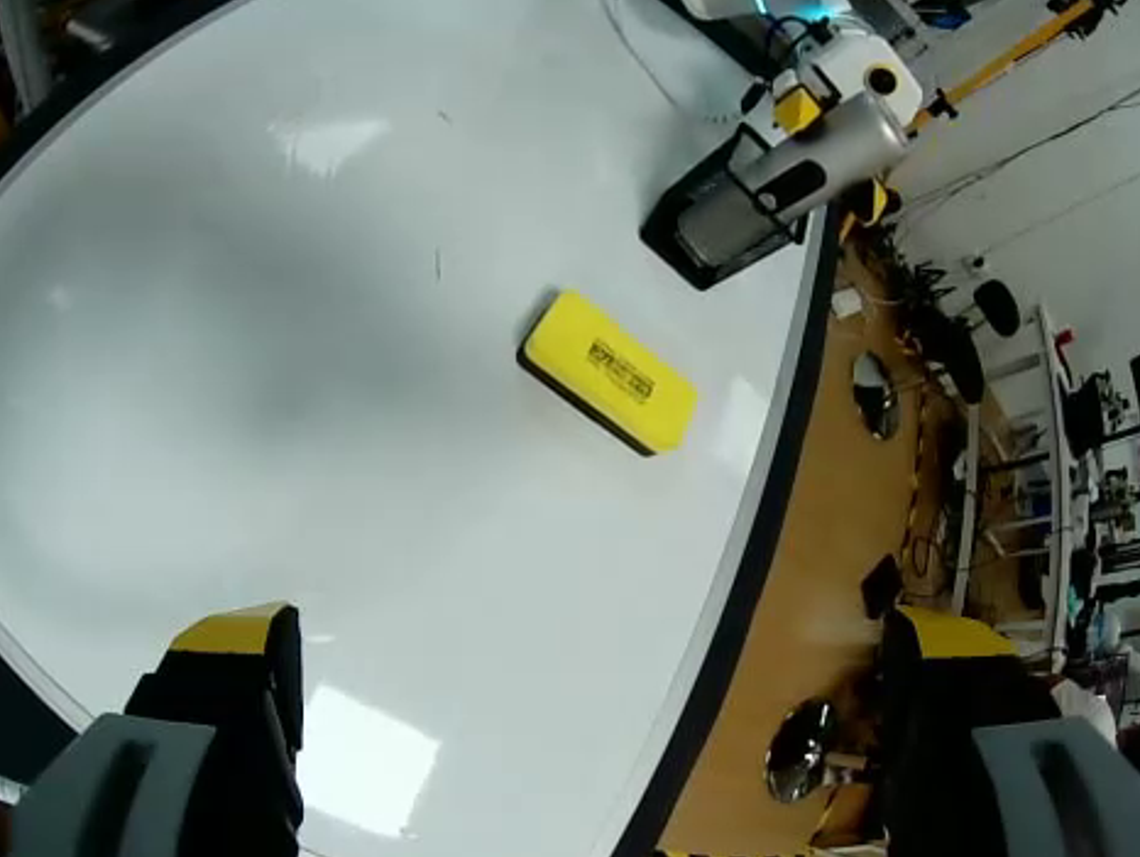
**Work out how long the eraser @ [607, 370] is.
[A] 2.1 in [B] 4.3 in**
B

